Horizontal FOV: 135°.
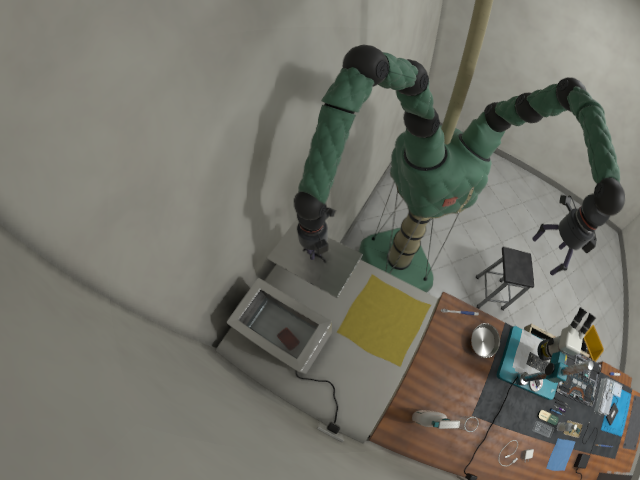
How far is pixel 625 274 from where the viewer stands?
1.68 metres

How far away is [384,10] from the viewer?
2.926 feet

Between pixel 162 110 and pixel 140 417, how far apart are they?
1.530ft

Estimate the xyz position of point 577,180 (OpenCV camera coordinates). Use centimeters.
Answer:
(299.9, -69.3, 209.4)

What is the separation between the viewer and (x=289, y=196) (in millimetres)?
994

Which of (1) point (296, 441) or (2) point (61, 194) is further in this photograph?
(1) point (296, 441)

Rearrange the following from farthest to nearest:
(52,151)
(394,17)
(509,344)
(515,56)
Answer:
(515,56), (394,17), (509,344), (52,151)

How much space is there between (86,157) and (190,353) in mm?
507

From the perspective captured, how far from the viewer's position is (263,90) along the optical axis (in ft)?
1.96

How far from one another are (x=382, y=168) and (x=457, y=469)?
2173 mm

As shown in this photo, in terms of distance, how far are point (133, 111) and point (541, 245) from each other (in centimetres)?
297.5

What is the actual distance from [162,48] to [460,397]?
4.530 ft

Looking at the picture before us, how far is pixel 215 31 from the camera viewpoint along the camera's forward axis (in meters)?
0.39

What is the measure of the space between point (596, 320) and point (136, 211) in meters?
3.35

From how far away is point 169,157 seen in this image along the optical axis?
0.46 m

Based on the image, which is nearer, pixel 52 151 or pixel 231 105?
pixel 52 151

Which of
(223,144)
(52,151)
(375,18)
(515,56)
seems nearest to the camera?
(52,151)

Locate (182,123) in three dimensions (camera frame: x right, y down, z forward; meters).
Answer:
(-0.266, -0.226, 0.446)

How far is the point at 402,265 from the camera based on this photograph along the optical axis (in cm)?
171.9

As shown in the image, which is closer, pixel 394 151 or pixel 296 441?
pixel 296 441

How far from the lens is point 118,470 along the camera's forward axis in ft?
0.31

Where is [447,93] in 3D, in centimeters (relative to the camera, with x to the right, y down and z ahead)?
(139.5, -160.3, 244.5)

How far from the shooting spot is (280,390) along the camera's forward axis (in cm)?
81.8
